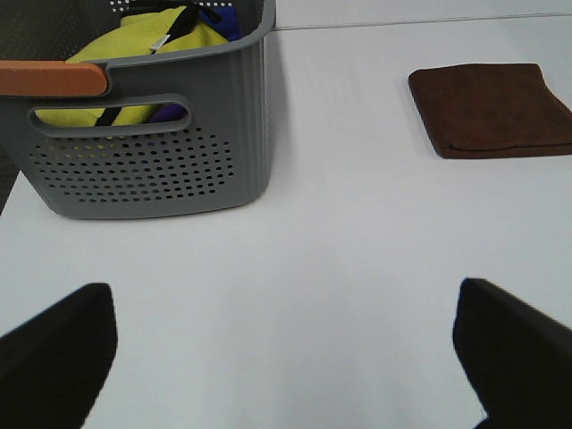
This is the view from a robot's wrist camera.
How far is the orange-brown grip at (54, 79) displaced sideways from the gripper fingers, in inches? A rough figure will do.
left 6

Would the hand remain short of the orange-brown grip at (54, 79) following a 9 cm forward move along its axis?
yes

